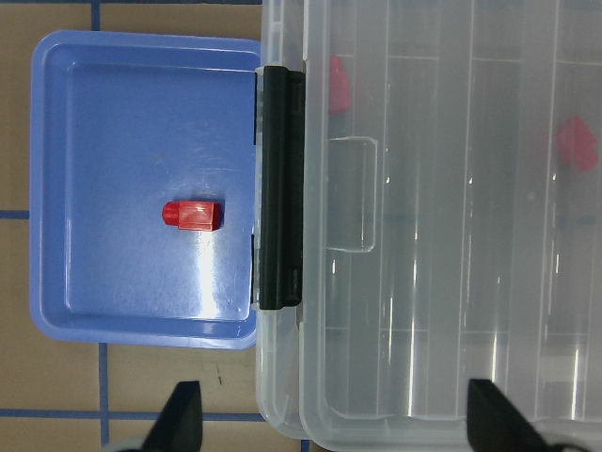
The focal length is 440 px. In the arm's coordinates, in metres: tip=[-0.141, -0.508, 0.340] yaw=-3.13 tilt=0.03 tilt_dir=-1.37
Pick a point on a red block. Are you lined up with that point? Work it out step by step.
Red block: at (193, 215)
Spot straight below the gripper: (316, 255)
Gap right in the image: about -0.132 m
Gap up in the image: about 0.050 m
Image right, in the arm's axes = (cos(yaw), sin(yaw)) = (cos(-3.13), sin(-3.13)) = (-1.000, -0.012)
Image up, in the arm's axes = (-sin(yaw), cos(yaw)) = (0.012, -1.000)
Move = gap right * image right + gap up * image up = -0.132 * (-1.000, -0.012) + 0.050 * (0.012, -1.000) = (0.133, -0.048) m
Goal = tip + move = (-0.141, -0.508) + (0.133, -0.048) = (-0.008, -0.556) m
Distance to move = sqrt(0.133^2 + (-0.048)^2) = 0.141 m
Lined up (within 0.02 m)? 0.141 >= 0.02, so no
